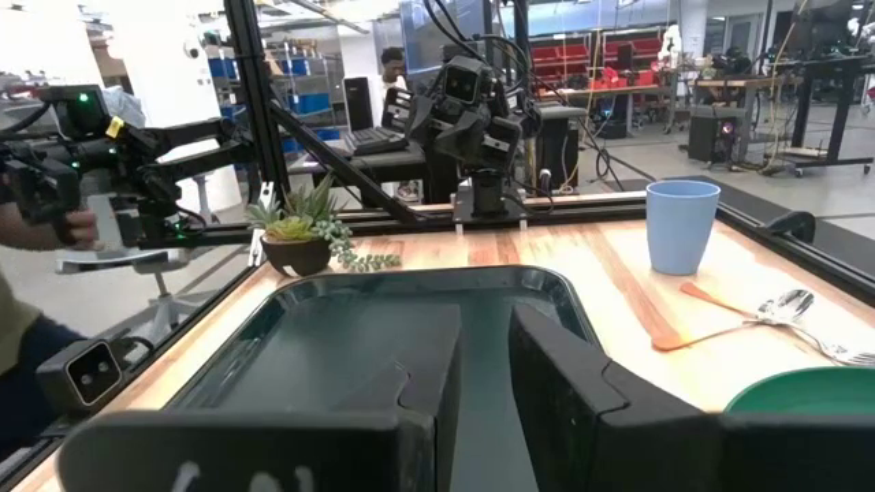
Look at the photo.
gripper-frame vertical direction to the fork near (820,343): Down
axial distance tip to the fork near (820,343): 0.241 metres
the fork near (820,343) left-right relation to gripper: Right
